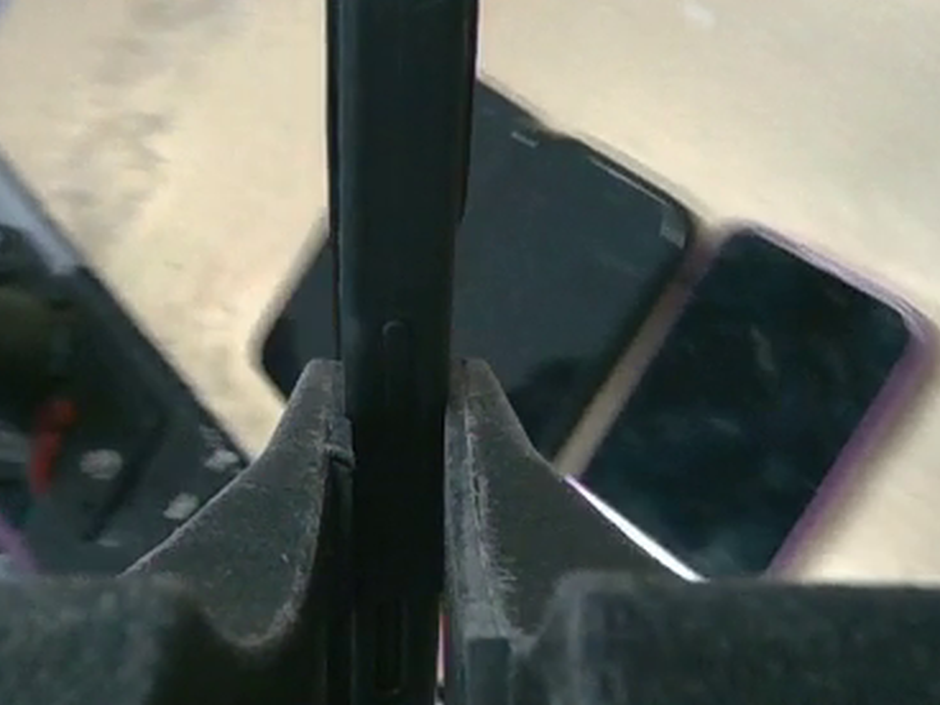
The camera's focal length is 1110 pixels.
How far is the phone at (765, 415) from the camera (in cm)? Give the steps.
Actual size ≈ 6.6 cm
Opposite edges: (659, 343), (846, 471)
Size in pixels = √((846 − 659)² + (471 − 343)²) = 227 px
Depth = focal length × actual size / size in pixels = 1110 × 6.6 / 227 = 32.3 cm
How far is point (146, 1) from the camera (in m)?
0.600
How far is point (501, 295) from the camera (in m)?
0.378
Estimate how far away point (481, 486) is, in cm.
9.7
